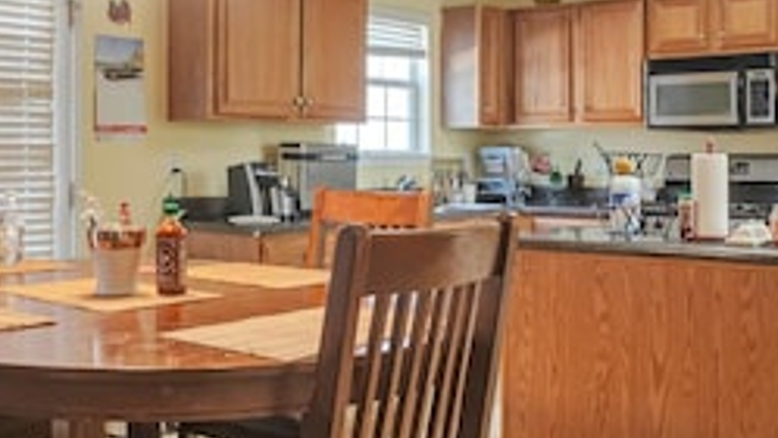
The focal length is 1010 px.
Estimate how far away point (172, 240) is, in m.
2.242
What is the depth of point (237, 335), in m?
1.708
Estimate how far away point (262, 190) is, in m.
4.918
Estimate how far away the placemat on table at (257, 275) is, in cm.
248.0
